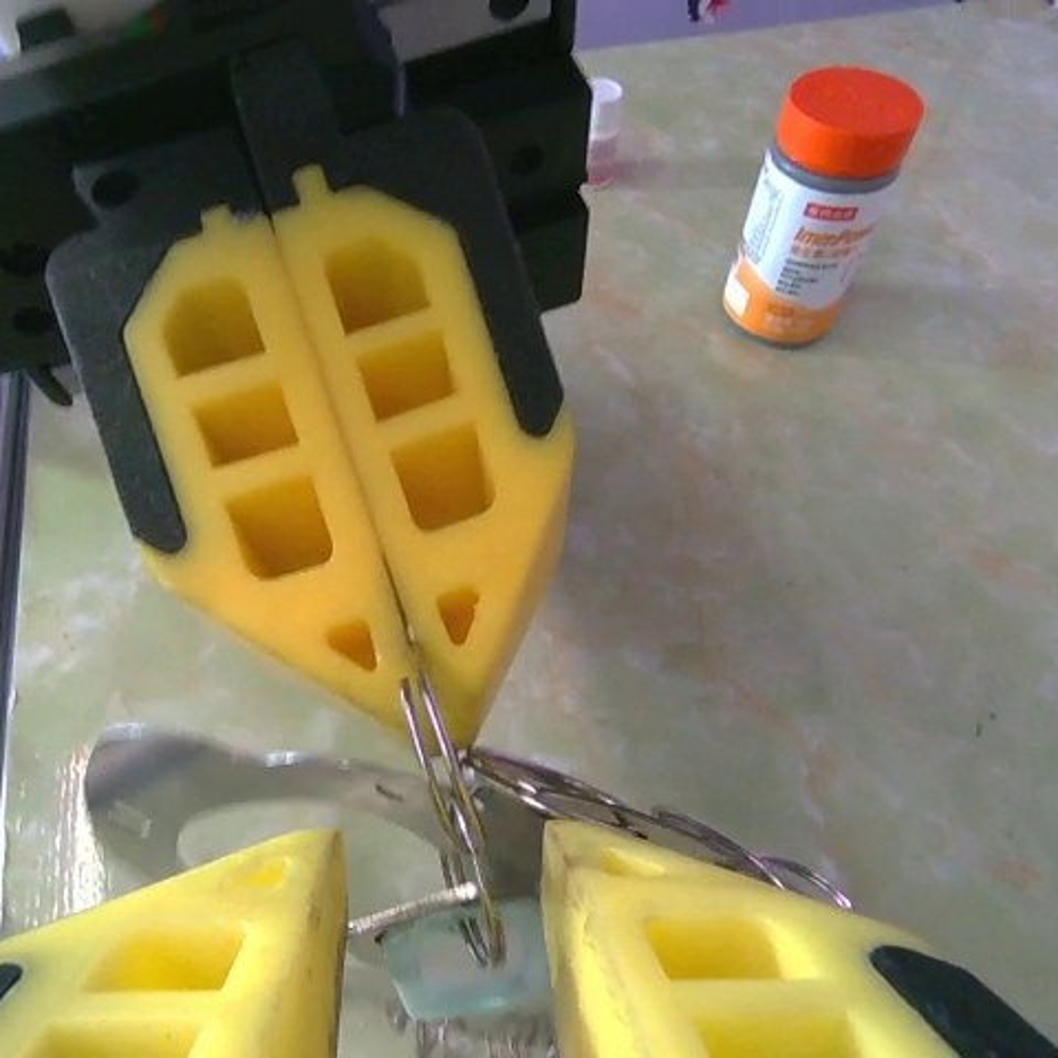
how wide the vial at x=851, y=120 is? 5.1 centimetres.
